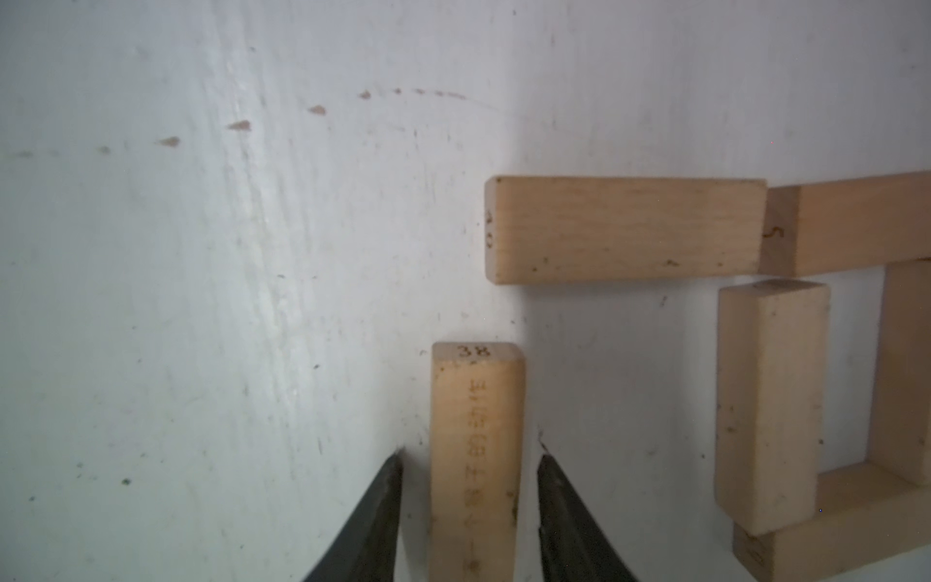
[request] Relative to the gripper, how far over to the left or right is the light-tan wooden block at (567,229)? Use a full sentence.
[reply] The off-center distance of the light-tan wooden block at (567,229) from the gripper centerline is 2.5 centimeters right.
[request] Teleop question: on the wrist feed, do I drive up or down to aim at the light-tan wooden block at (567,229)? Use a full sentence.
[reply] In the wrist camera frame, the gripper points at the light-tan wooden block at (567,229) by going up.
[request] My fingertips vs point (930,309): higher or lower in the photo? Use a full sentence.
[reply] In the photo, the fingertips appear lower than point (930,309).
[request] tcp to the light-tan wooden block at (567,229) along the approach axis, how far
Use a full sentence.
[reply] Ignoring sideways offset, the light-tan wooden block at (567,229) is ahead of the fingertips along the gripper's axis by 1.6 centimeters.
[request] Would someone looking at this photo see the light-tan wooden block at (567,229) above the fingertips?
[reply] Yes.
